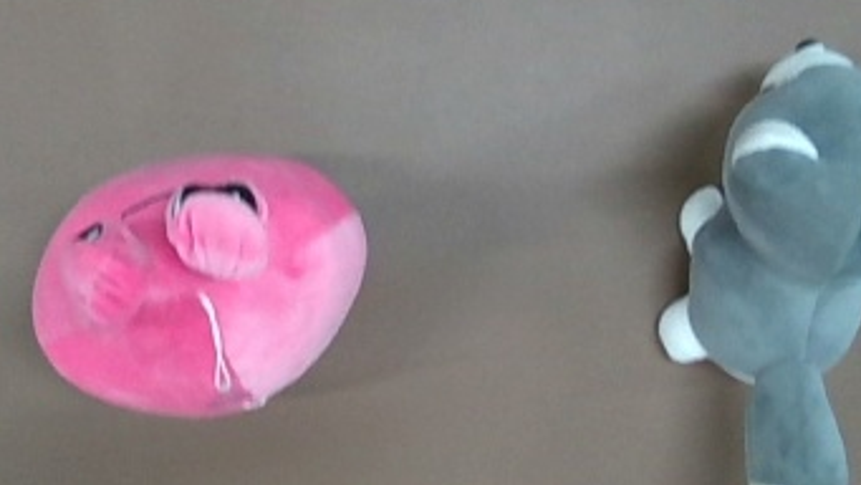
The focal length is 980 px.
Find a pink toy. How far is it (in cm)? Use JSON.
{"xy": [200, 279], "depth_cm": 48.1}
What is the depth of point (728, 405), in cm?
64.5
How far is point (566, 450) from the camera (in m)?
0.65
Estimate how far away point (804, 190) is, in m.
0.49
